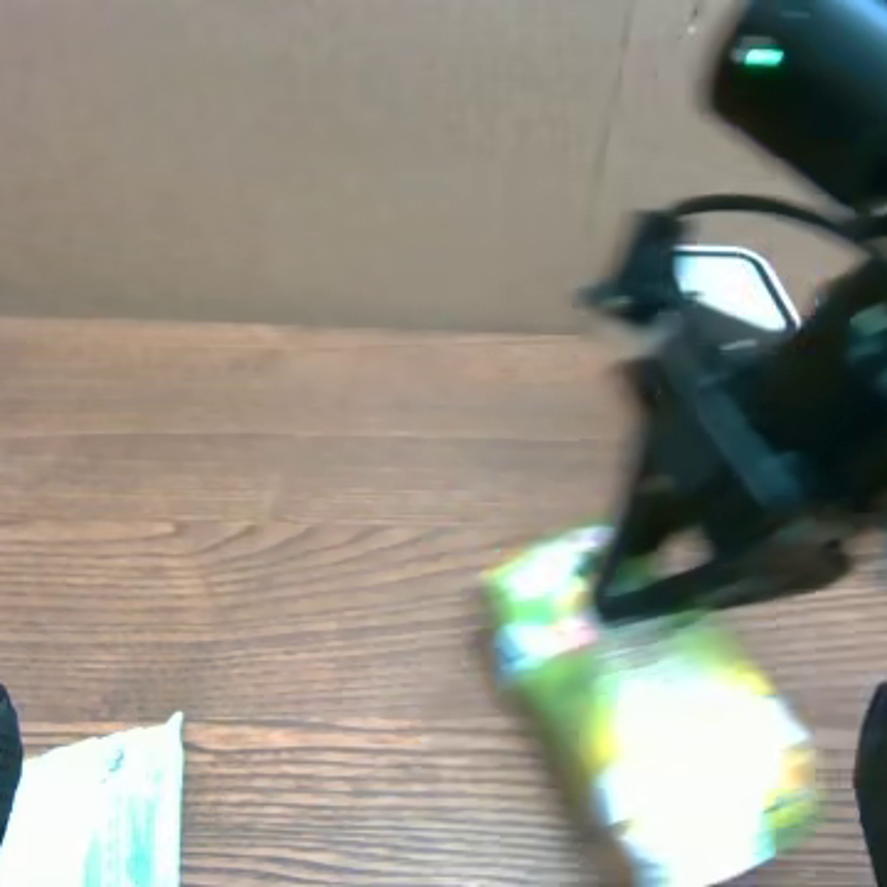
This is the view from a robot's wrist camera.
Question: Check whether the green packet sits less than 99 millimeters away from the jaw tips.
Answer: No

